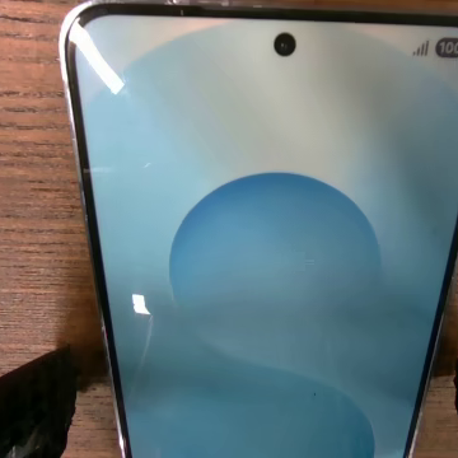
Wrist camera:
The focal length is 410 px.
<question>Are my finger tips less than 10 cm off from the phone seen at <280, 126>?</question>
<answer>Yes</answer>
